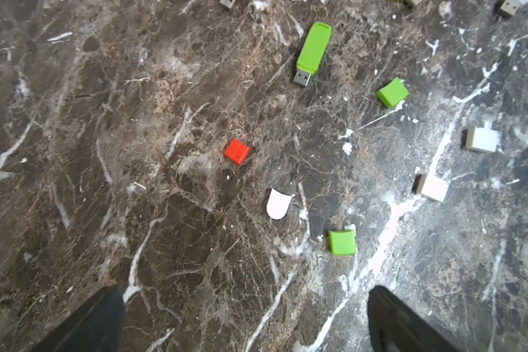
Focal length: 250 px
whats the distance gripper tips -> the small white cover at (277, 205)
Options: 0.253 m | 0.119 m | 0.538 m
0.119 m
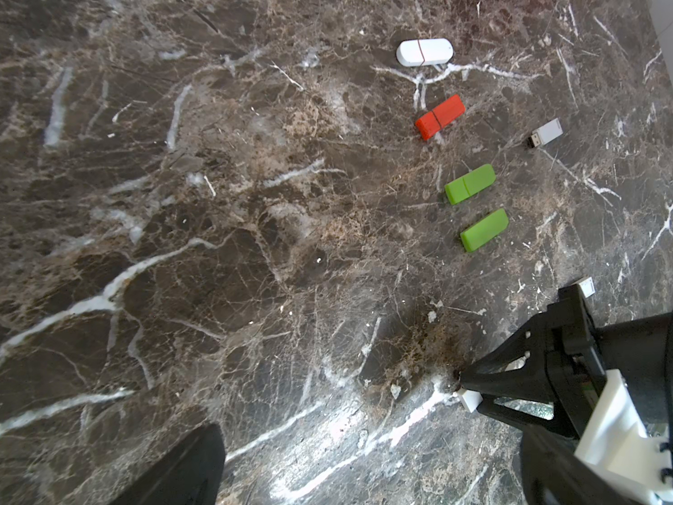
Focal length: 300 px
whats the distance gripper tips -> the red drive at (442, 115)
Options: 0.254 m | 0.073 m | 0.477 m | 0.136 m
0.254 m
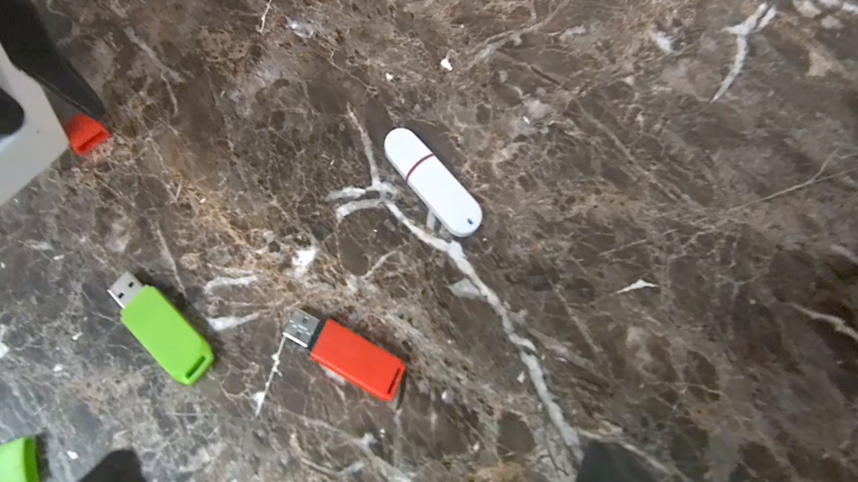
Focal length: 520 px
whats the distance gripper tips -> the white usb drive at (440, 190)
Options: 0.347 m | 0.158 m
0.158 m
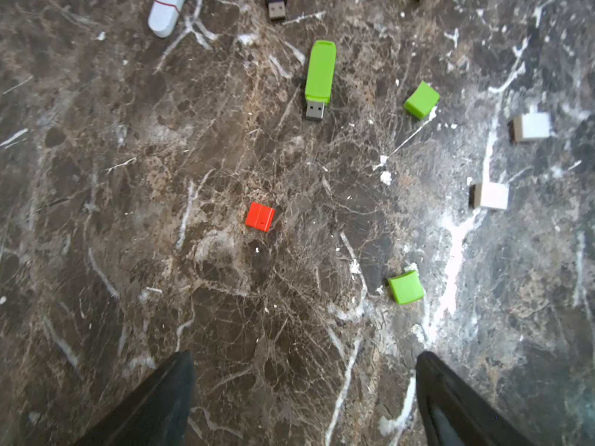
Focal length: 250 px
whats the distance gripper tips -> the small white usb drive cover at (163, 17)
Options: 0.249 m | 0.171 m
0.249 m
